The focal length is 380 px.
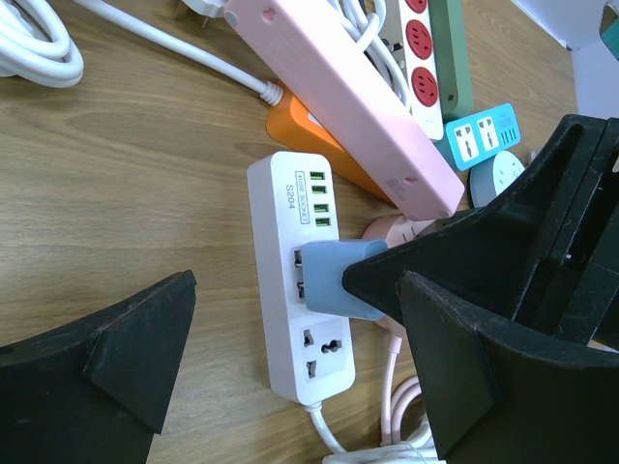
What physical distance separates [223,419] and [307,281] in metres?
0.10

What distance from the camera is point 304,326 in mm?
232

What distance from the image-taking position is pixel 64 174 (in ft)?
0.62

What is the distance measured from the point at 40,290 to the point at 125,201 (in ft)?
0.20

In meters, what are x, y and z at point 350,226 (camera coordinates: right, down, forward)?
(0.031, -0.009, 0.306)

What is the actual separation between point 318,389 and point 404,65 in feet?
0.89

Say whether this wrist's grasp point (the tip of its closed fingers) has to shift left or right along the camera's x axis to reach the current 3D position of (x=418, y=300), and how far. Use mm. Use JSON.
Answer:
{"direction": "right", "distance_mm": 42}

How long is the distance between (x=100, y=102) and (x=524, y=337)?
223 millimetres

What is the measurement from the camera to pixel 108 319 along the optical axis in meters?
0.10

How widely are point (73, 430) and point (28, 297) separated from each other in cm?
13.3

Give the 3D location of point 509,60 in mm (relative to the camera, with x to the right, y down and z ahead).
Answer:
(278, -250, 529)

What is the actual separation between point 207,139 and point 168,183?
0.128 feet

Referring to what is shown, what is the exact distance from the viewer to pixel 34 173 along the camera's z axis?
18.2cm

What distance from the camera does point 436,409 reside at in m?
0.11

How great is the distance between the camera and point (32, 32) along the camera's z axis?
0.16 meters

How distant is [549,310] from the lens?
0.423 ft

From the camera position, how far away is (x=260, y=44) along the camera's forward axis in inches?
8.64

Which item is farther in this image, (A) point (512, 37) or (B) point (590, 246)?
(A) point (512, 37)

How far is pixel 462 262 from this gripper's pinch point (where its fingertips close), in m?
0.07

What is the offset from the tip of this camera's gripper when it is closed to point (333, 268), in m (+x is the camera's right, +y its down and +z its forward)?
(0.017, 0.001, 0.058)

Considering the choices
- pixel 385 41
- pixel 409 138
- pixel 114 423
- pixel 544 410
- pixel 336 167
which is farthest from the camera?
pixel 385 41

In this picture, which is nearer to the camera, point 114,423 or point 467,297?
point 114,423

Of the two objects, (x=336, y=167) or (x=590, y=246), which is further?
(x=336, y=167)

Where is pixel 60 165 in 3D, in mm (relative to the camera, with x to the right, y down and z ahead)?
(-127, -36, 189)

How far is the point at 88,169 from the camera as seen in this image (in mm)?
196

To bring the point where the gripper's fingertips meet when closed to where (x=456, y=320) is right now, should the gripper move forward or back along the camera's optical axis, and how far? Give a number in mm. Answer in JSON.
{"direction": "back", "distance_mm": 55}

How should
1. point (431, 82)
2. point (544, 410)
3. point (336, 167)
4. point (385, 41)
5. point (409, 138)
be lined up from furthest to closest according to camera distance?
point (431, 82)
point (385, 41)
point (336, 167)
point (409, 138)
point (544, 410)
